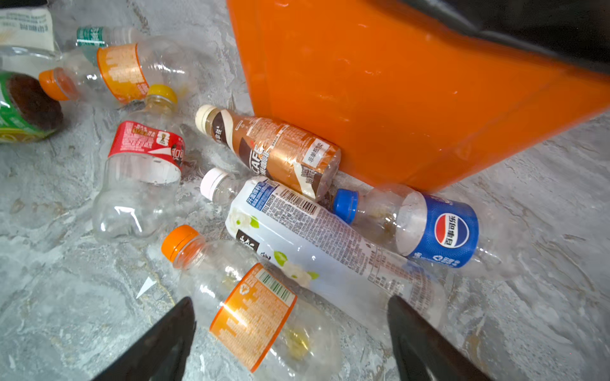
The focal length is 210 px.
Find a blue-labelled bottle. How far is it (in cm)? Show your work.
Location: (424, 226)
Edges: (420, 258), (439, 197)
Size in the image = √((439 - 420)² + (258 - 197)²) = 64 px
Real size ≈ 5.2 cm
Distance from the camera = focal length · real size / size in the image = 210 · 5.2 / 64 = 17.1 cm
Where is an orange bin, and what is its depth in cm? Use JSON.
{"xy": [429, 102], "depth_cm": 13.0}
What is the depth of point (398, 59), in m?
0.118
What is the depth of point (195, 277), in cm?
16.1
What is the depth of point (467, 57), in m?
0.101
